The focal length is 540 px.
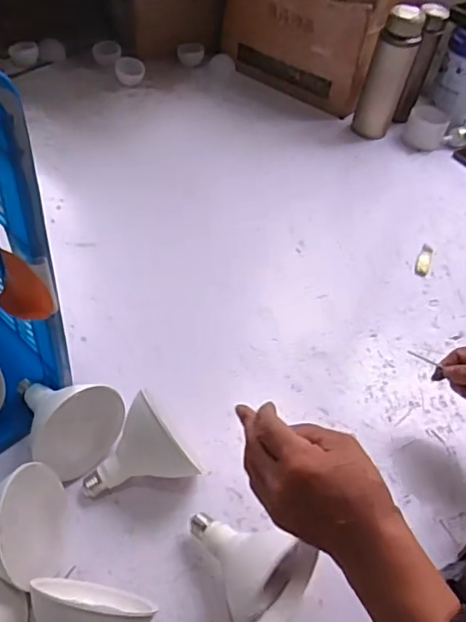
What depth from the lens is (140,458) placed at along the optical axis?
1.866 feet

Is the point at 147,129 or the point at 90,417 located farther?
the point at 147,129

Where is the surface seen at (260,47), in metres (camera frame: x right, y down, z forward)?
(0.059, -0.587, 1.249)

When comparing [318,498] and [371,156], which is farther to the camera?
[371,156]

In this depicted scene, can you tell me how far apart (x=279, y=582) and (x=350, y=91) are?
3.269ft

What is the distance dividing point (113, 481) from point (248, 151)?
760 mm

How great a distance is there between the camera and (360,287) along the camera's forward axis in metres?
0.880

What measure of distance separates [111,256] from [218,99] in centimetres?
55.5

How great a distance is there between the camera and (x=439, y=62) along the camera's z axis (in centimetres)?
121.4

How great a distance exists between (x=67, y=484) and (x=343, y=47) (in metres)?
0.999

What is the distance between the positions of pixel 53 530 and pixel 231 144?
834 mm

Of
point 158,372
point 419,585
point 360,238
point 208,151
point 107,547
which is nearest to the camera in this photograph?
point 419,585

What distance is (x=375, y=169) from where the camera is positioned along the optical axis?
113.2cm

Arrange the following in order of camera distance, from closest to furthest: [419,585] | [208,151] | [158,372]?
[419,585], [158,372], [208,151]

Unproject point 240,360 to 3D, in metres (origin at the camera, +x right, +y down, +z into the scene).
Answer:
(0.010, 0.069, 0.755)

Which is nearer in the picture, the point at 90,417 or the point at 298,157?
the point at 90,417

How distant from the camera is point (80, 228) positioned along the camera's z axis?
898 millimetres

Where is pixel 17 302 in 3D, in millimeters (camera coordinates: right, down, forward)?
(-218, -8, 540)

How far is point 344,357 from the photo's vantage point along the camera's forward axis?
2.546 feet

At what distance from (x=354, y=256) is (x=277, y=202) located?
0.578ft

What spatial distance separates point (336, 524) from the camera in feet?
1.145

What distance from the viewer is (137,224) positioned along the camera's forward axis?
3.057 ft

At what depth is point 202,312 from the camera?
0.807 m
